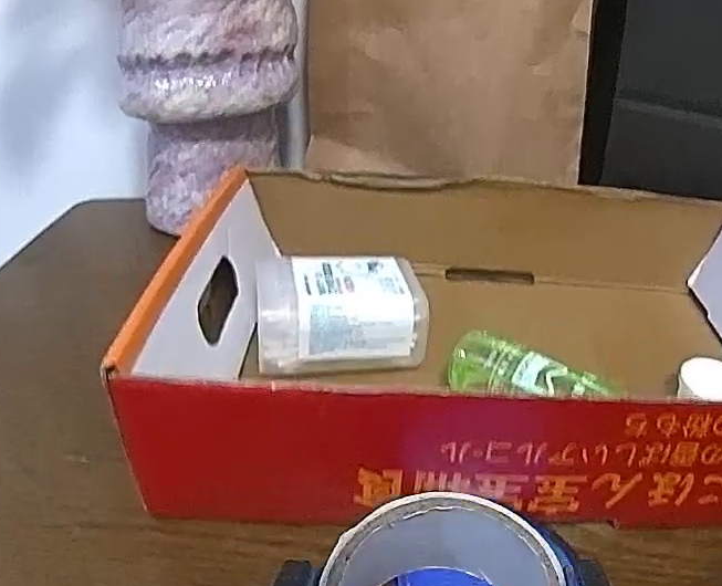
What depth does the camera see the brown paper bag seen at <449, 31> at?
45 cm, roughly.
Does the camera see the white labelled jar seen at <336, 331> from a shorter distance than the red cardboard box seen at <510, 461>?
No.
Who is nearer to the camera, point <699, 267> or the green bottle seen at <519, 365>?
The green bottle seen at <519, 365> sits closer.
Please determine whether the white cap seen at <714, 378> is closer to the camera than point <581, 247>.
Yes.
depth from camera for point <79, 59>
That's 55 cm.
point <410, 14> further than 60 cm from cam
No.
